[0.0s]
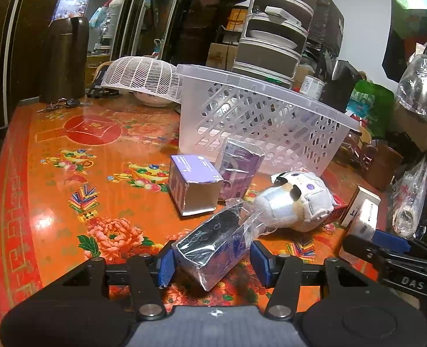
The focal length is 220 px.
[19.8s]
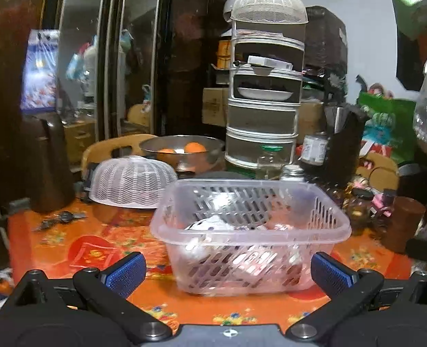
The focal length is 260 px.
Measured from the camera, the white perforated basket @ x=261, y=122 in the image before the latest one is 276 mm away.
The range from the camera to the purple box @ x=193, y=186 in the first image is 189 mm.
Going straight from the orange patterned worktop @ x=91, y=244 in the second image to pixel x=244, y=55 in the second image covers 637 mm.
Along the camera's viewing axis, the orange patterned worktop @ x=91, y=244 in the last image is 472 mm out.
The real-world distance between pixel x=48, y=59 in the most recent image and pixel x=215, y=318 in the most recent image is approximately 1094 mm.
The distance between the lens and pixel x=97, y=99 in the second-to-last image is 526 mm.
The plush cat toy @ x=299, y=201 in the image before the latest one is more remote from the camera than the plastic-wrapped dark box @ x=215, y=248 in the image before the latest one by 61 mm.
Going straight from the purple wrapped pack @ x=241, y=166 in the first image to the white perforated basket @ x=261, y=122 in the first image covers 91 mm.
